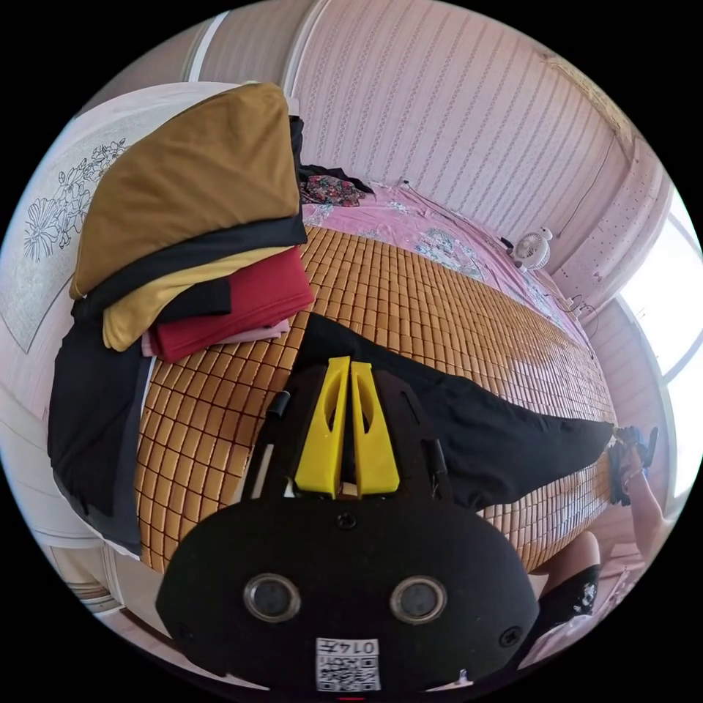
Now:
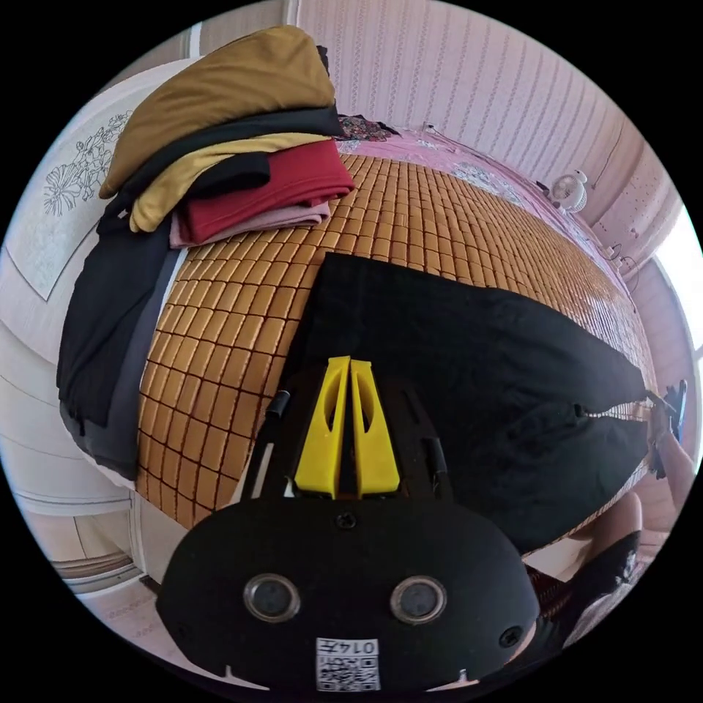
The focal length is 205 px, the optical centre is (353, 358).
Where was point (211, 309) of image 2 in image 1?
[186, 424]
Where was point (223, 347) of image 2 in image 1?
[201, 464]
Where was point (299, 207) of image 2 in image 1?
[260, 329]
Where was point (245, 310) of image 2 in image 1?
[216, 432]
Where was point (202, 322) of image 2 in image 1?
[180, 436]
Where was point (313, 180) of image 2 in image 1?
[272, 304]
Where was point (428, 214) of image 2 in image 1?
[383, 318]
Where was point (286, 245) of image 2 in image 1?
[248, 363]
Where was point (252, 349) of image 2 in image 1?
[224, 470]
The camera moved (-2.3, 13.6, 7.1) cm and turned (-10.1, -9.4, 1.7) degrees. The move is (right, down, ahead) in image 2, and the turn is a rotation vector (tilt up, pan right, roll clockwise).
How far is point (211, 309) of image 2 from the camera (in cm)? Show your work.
In image 1: (186, 424)
Lens distortion: too large to triangulate
Depth by eye: about 25.1 cm
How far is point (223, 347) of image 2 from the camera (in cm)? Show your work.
In image 1: (201, 464)
Lens distortion: too large to triangulate
Depth by eye: about 22.9 cm
